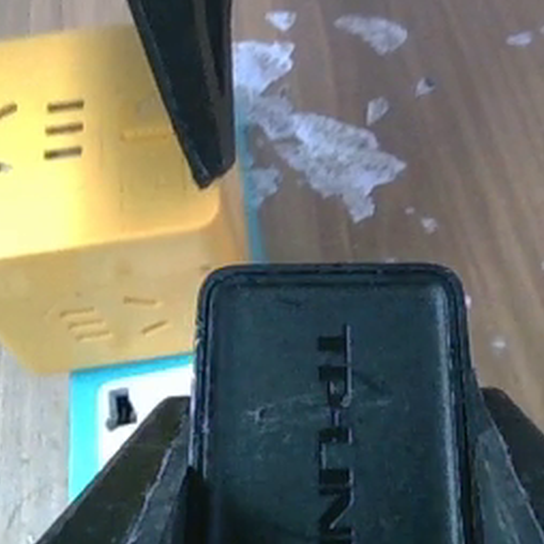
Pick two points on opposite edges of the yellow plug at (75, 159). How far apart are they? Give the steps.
True size ~ 7.9 cm
Opposite edges: (60, 33), (101, 364)
Size in pixels = sqrt((101 - 60)**2 + (364 - 33)**2) = 334 px
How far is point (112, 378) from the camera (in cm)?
20.9
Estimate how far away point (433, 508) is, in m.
0.071
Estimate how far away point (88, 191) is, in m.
0.169
